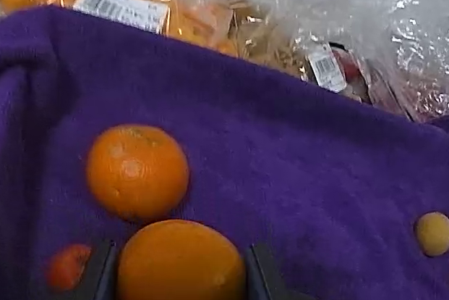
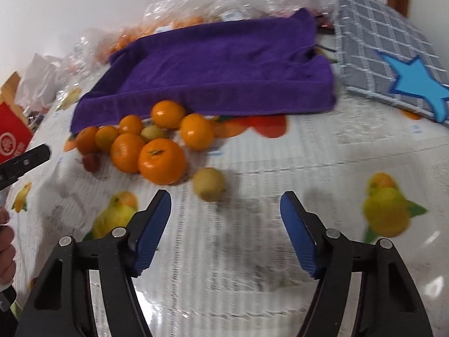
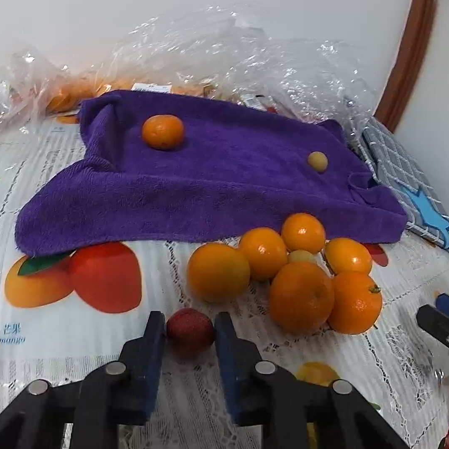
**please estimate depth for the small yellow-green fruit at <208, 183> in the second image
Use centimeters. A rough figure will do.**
15

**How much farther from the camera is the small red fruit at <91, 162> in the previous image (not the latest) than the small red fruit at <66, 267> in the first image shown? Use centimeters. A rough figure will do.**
6

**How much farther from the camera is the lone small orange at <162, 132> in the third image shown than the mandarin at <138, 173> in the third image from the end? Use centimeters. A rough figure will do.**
5

